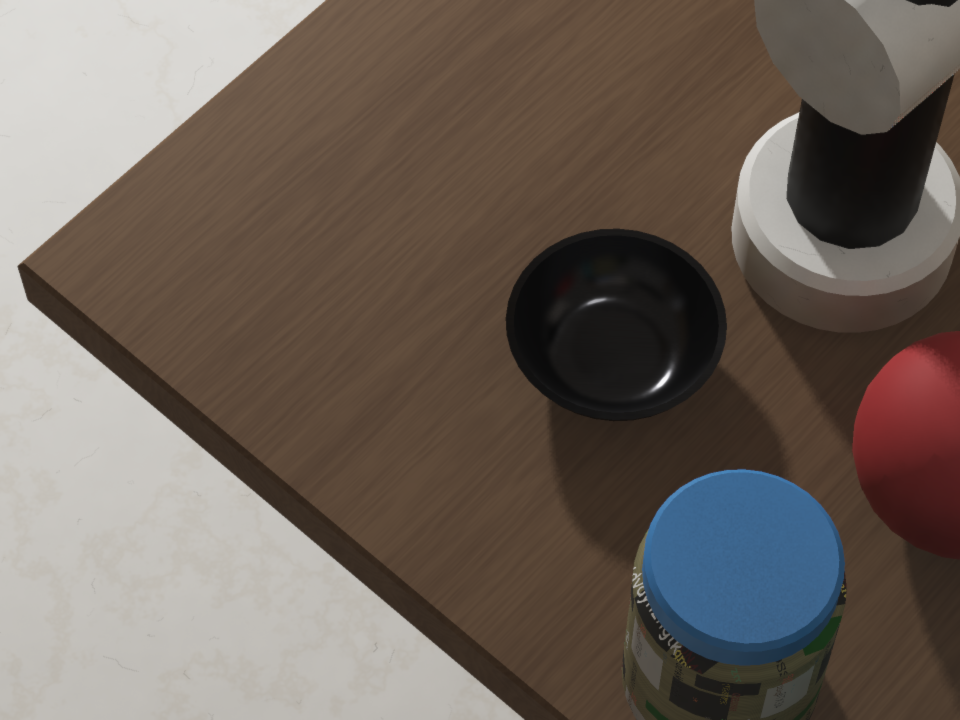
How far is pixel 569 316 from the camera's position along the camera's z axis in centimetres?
97.5

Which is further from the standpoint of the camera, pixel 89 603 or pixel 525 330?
pixel 89 603

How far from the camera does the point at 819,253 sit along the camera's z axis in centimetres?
95.3

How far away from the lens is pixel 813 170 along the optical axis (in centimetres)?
92.6

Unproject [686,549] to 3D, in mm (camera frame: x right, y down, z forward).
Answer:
(65, 60, 820)

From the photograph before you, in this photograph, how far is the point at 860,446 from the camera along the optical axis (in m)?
0.90

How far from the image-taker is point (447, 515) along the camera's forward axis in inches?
36.98

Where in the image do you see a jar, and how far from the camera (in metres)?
(733, 602), 0.811 metres

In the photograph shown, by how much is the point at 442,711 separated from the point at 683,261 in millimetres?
700

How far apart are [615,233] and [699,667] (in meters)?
0.21

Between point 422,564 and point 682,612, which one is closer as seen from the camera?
point 682,612

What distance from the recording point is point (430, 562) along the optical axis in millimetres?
930

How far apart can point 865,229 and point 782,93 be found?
0.352ft

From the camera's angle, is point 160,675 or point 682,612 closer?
point 682,612

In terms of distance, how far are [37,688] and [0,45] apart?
1.635 ft

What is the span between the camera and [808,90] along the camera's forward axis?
2.861 feet

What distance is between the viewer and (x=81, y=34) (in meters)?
1.86

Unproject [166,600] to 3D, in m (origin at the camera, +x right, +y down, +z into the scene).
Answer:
(-0.199, 0.153, 1.646)
